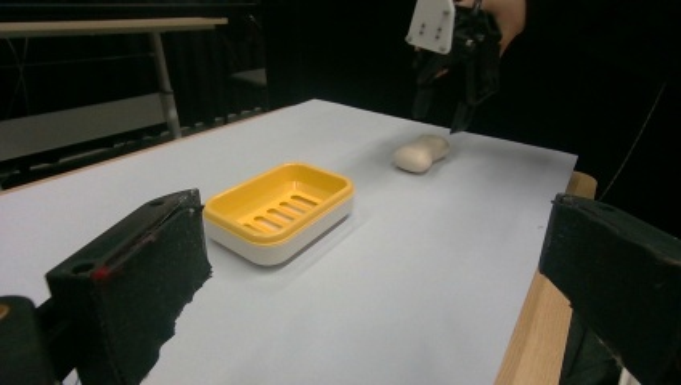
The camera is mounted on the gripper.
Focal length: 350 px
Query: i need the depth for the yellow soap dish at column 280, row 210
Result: 0.350m.
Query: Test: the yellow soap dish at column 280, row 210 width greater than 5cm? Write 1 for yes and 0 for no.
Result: 1
